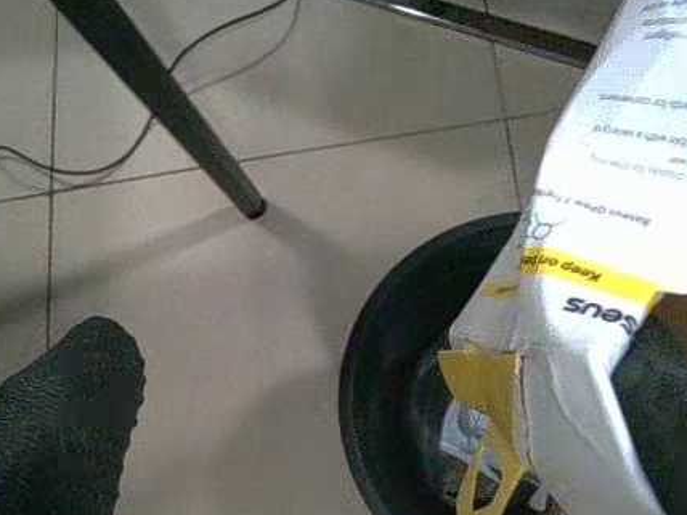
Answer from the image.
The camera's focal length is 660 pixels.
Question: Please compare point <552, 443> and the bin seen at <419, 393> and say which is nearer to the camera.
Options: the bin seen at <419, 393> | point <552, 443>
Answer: point <552, 443>

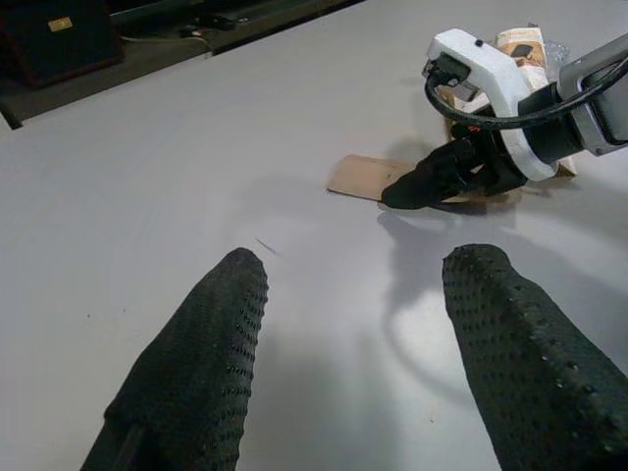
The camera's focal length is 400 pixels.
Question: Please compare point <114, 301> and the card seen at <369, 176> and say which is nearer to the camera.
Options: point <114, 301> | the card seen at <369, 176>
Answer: point <114, 301>

